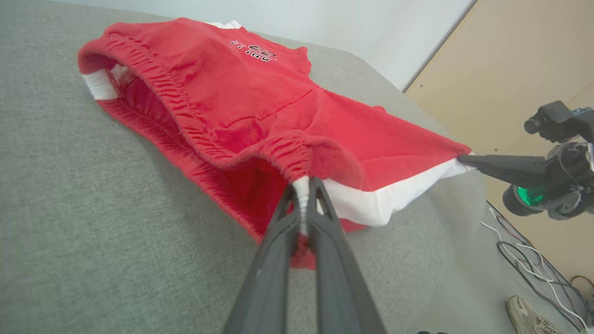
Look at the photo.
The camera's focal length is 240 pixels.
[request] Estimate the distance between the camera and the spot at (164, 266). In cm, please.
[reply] 13.1 centimeters.
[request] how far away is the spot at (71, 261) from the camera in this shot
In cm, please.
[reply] 11.2 centimeters.
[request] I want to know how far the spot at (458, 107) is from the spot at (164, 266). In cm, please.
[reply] 136.1 centimeters.
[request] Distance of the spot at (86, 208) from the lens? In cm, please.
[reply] 12.9 centimeters.
